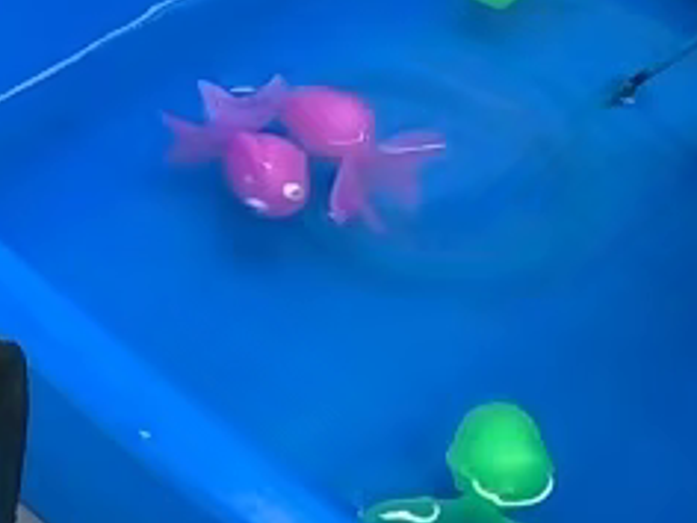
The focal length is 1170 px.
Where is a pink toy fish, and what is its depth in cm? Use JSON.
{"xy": [270, 175], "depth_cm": 23.5}
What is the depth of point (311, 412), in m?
0.219
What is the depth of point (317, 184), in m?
0.247
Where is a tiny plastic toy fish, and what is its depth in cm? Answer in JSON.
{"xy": [500, 462], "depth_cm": 20.2}
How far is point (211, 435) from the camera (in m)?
0.133
